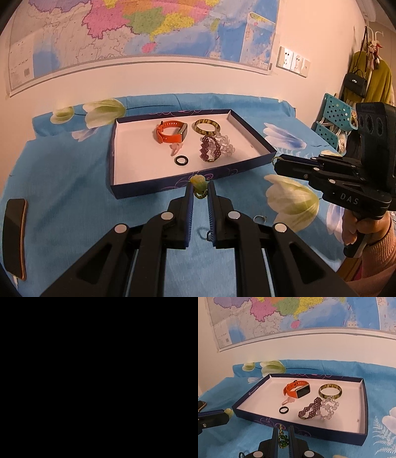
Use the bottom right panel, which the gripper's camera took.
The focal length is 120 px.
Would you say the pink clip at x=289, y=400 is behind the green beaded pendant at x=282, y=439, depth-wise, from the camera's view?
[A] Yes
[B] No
[A] Yes
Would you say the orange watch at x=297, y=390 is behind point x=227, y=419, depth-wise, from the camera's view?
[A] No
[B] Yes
[B] Yes
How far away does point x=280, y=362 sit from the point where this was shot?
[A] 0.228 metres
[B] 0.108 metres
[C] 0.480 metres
[C] 0.480 metres
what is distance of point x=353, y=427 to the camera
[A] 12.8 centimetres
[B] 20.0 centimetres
[B] 20.0 centimetres
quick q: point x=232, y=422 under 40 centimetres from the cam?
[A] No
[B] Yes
[B] Yes
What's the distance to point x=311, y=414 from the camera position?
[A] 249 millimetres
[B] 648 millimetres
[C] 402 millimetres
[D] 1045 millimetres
[A] 249 millimetres
